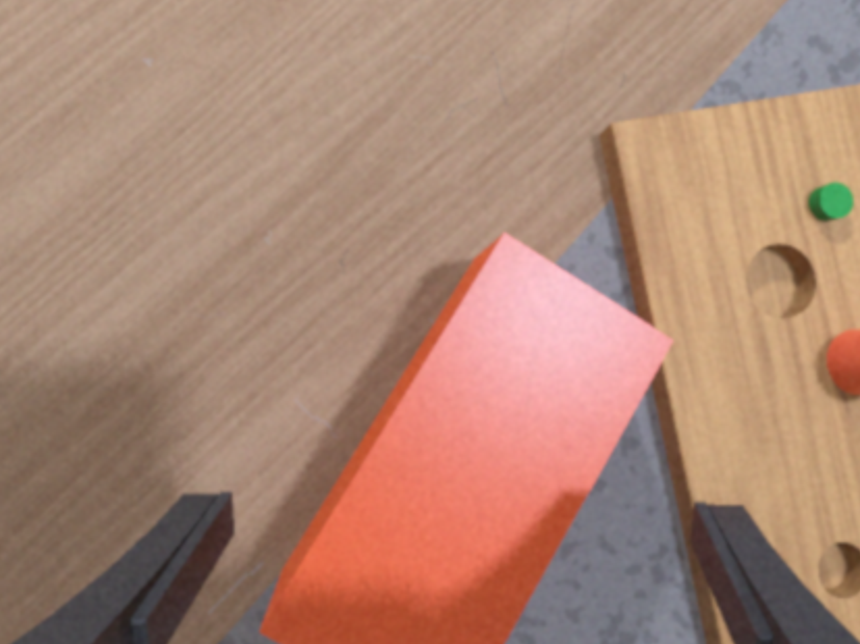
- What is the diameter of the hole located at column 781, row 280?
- 2cm
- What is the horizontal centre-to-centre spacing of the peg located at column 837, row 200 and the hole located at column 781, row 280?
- 3cm
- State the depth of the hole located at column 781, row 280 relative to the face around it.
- 1cm
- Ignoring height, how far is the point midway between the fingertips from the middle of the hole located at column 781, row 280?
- 12cm
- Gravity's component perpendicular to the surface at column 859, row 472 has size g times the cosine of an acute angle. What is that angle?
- 0 degrees
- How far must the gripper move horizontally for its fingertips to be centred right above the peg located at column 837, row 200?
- 14cm
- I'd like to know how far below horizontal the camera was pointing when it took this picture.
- 85 degrees
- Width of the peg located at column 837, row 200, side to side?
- 1cm
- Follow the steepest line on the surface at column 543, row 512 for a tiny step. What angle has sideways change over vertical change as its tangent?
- 90 degrees
